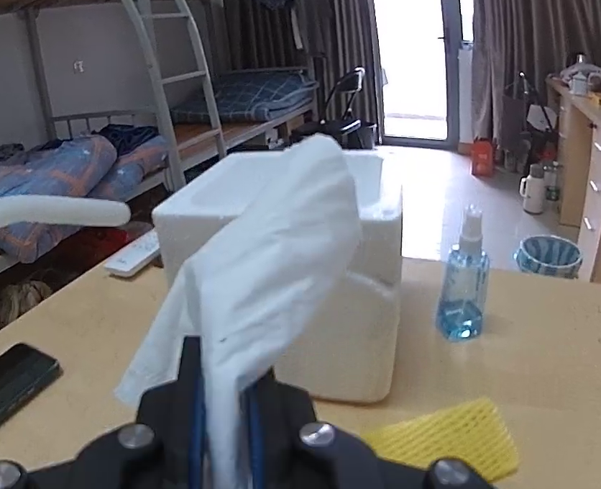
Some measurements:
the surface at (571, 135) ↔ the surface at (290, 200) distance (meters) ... 2.46
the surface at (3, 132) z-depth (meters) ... 2.05
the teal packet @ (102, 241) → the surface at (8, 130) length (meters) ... not in view
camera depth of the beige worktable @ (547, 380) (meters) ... 0.34
